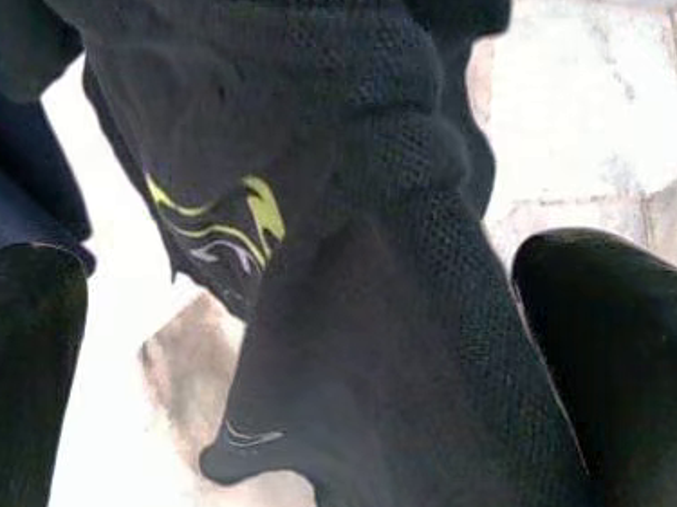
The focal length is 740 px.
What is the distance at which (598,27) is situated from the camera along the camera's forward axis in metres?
1.00

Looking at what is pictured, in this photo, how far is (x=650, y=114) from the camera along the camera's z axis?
96.7 centimetres

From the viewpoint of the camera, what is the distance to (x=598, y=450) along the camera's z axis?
8.3 centimetres

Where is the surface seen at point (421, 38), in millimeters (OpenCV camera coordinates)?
(9, -24, 81)

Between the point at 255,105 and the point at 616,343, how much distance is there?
4.9 centimetres

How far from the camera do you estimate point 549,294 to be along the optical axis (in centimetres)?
9.4

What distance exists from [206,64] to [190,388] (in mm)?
705

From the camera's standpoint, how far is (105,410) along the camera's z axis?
0.74 m

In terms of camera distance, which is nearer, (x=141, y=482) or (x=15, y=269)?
(x=15, y=269)

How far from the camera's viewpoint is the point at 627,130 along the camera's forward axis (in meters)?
0.95

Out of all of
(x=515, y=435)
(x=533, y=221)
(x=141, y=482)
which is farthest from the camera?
(x=533, y=221)

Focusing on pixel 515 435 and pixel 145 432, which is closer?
pixel 515 435

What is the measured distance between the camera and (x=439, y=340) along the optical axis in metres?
0.08

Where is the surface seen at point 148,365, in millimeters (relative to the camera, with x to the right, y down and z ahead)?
(-202, 119, 768)

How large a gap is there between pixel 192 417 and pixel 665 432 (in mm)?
722

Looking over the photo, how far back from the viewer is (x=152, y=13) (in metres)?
0.10

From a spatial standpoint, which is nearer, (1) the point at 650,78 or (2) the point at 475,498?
(2) the point at 475,498

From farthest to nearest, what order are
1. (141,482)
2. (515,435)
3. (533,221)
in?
(533,221) → (141,482) → (515,435)

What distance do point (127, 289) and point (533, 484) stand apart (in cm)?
76.1

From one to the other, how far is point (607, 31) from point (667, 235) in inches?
11.52

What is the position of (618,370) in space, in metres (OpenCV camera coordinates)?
(0.029, 0.012, 0.080)

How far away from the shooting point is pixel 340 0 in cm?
7.7
